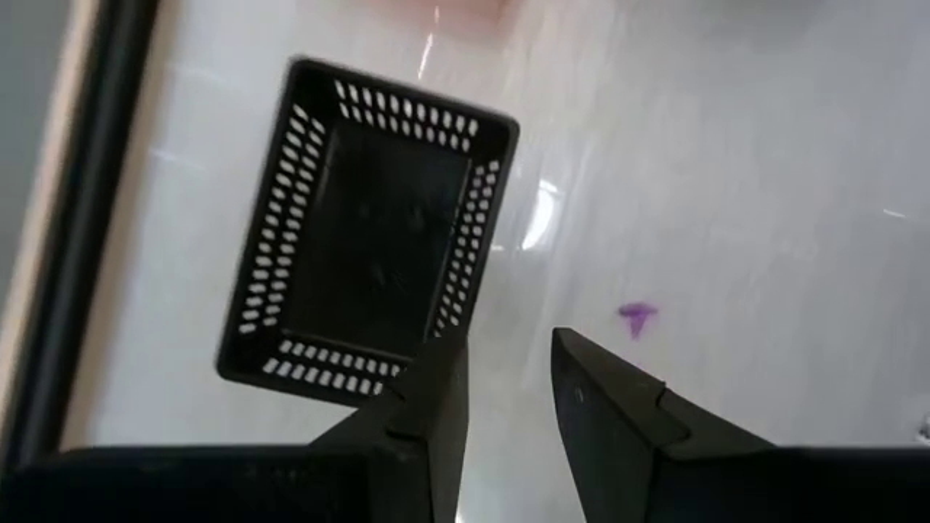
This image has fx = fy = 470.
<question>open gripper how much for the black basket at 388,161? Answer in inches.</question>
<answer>I'd estimate 4.4 in.</answer>
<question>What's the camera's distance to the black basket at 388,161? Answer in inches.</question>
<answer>It's about 10.7 in away.</answer>
